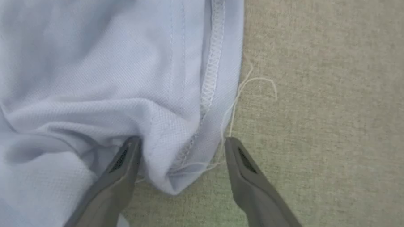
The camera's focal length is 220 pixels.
(1) Is the distance from the camera to the spot at pixel x=40, y=96 smaller than the distance from the camera to the spot at pixel x=382, y=152? (yes/no)
Solution: Yes.
(2) From where this photo was taken, how far away is the spot at pixel x=196, y=4? In inches, please.
Solution: Roughly 4.3 in.
(3) Please tell me the depth of the spot at pixel x=345, y=90 as seen from the camera. In inches, please.
Solution: Roughly 5.5 in.
